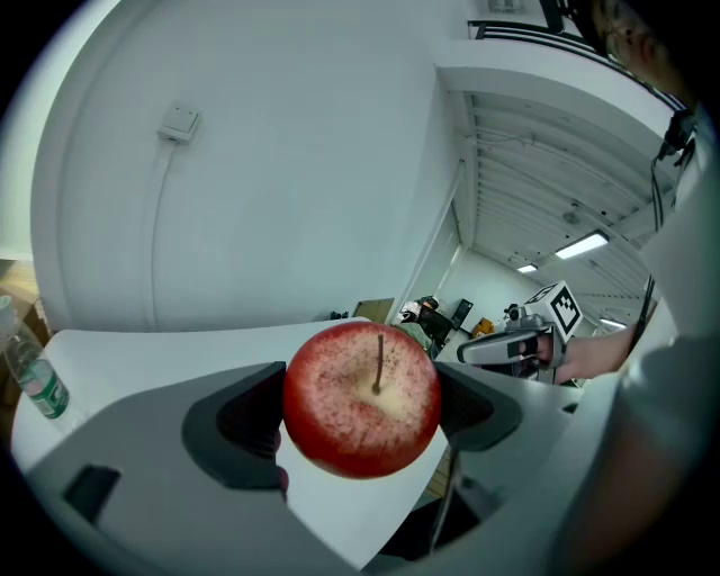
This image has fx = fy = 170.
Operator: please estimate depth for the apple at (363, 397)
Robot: 8.1 centimeters
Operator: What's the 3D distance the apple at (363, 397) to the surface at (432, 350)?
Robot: 151.4 centimeters
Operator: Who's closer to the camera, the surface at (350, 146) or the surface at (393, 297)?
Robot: the surface at (350, 146)
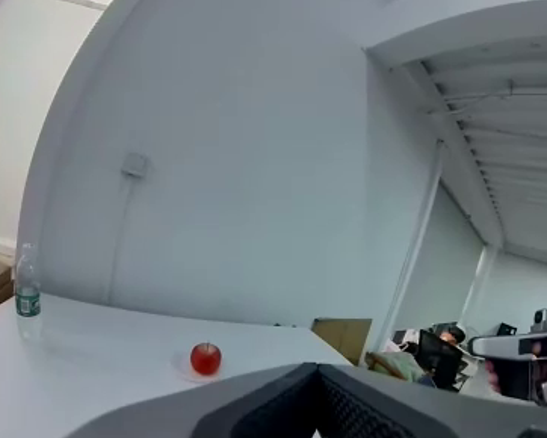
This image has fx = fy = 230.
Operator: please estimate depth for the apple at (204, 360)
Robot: 47.3 centimeters
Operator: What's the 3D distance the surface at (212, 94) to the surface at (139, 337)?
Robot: 84.9 centimeters
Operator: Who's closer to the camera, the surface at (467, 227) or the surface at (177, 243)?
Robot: the surface at (177, 243)
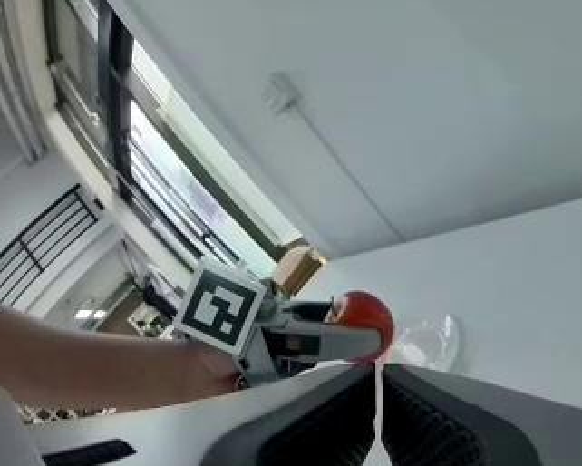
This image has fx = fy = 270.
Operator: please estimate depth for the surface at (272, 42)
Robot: 58.9 centimeters
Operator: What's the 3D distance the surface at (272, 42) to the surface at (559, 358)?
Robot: 79.2 centimeters
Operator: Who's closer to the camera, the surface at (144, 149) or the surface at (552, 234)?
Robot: the surface at (552, 234)
